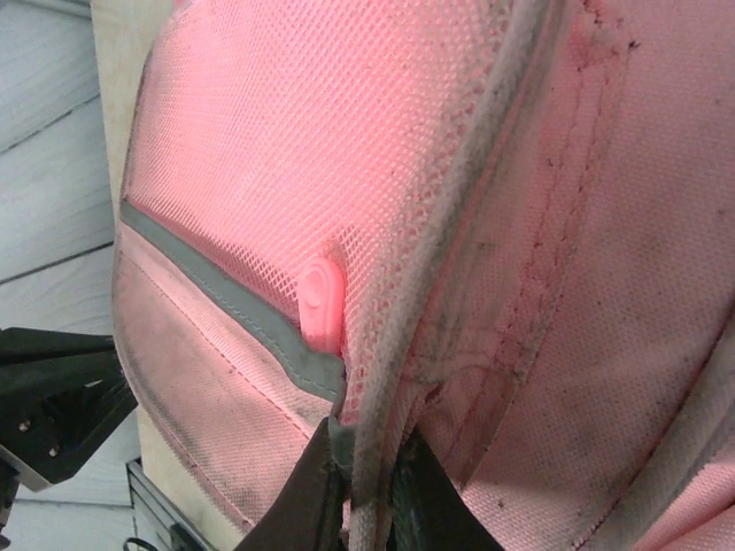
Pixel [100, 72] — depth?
I'd estimate 596 mm.
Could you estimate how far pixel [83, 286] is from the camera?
The depth is 679 mm.
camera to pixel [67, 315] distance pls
It's roughly 672 mm from the lens.
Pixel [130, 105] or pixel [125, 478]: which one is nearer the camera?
Pixel [130, 105] is closer.
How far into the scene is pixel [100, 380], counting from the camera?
Pixel [100, 380] sits about 217 mm away.
